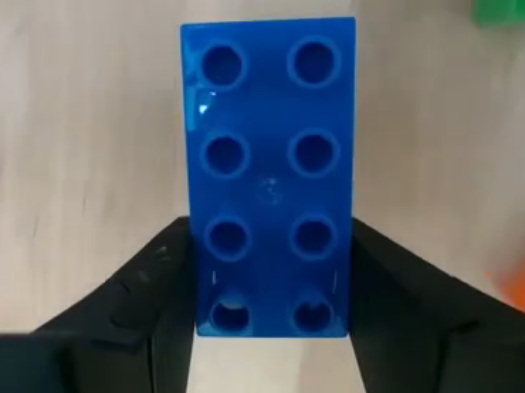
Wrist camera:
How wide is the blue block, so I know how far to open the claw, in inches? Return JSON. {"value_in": 1.3}
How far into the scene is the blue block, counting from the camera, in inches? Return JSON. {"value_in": 3.4}
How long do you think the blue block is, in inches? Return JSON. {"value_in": 2.5}
